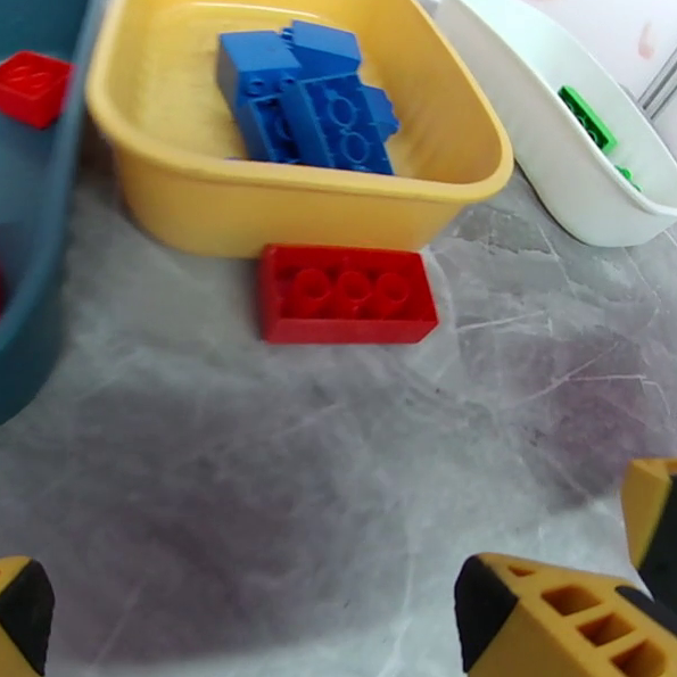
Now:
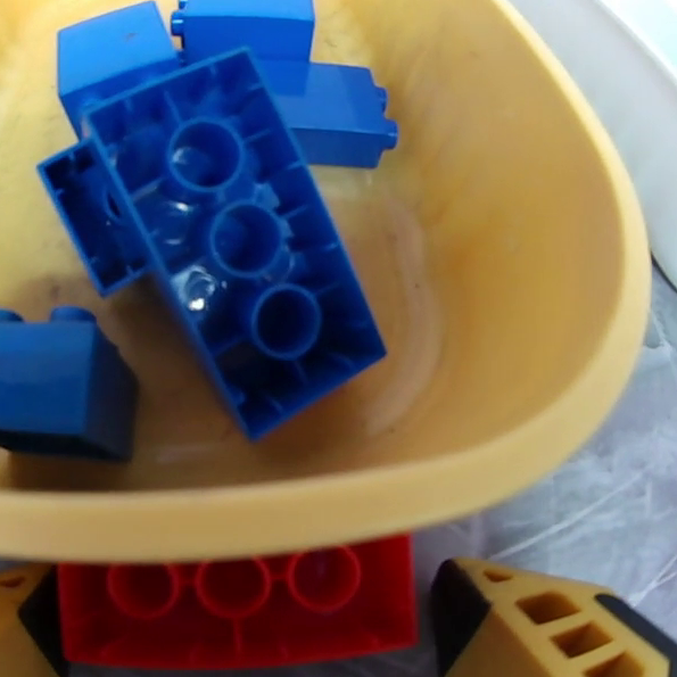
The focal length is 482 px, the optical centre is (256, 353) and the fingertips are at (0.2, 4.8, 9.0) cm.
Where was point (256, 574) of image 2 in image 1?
[363, 285]
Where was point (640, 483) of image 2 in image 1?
[543, 316]
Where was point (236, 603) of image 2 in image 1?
[356, 297]
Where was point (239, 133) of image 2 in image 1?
[353, 106]
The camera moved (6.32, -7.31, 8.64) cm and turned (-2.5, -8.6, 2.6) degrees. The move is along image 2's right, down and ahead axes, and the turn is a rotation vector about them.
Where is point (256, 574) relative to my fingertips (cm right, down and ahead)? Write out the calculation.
In image 1: (363, 285)
Lens distortion: small
Corrected for the turn = (363, 285) rotated by (2.5, 8.6, -2.6) degrees = (439, 253)
Disparity in y = 253 − 574 = -321 px
Pixels from centre = 253 − 353 = -100 px
Depth = (focal length × move down − pixels from centre × move ahead) ÷ disparity = (482 × (-7.31) − (-100) × 8.64) ÷ (-321) = (-3523.42 − (-864)) ÷ (-321) = -2659.42 ÷ (-321) = 8.3 cm
Right of the camera ≈ 0.0 cm
Down from the camera ≈ 4.1 cm
From the fingertips = (right, down, depth) − fingertips = (0.0, 4.1, 8.3) − (0.2, 4.8, 9.0) = (-0.2, -0.7, -0.7) cm
Would the fingertips close on that exact spot? yes
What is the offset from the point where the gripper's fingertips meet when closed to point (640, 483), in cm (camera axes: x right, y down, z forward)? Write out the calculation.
In image 1: (543, 316)
Lens distortion: too large to triangulate
Estimated depth ≈ 9.9 cm
Right of the camera ≈ 11.2 cm
Down from the camera ≈ 3.8 cm
From the fingertips = (right, down, depth) − fingertips = (11.2, 3.8, 9.9) − (0.2, 4.8, 9.0) = (11.0, -1.0, 0.9) cm
Would the fingertips close on that exact spot? no
